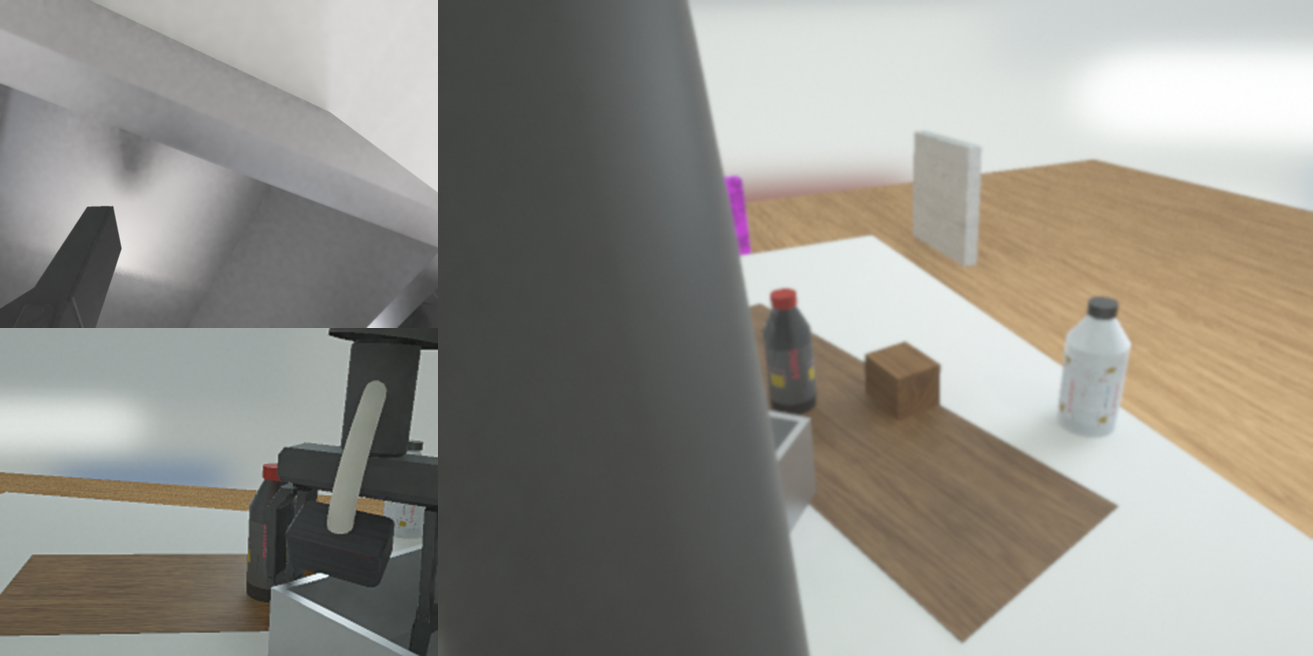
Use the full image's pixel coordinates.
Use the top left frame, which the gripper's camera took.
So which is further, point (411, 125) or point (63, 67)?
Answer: Point (411, 125).
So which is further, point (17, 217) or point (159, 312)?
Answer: Point (159, 312).
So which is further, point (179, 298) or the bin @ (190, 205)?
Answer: Point (179, 298).
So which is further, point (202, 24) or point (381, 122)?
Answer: Point (381, 122).
